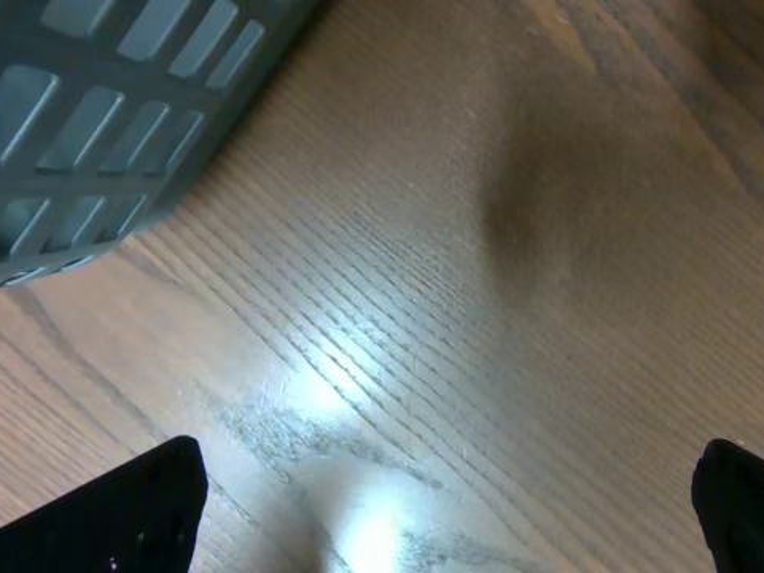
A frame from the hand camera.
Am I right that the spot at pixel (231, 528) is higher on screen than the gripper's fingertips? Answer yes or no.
No
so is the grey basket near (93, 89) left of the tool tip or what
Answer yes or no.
Yes
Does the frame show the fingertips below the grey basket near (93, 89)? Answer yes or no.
Yes
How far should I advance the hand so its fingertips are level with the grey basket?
Approx. 6.2 cm
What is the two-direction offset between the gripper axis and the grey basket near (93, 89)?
8.5 cm left, 6.1 cm up
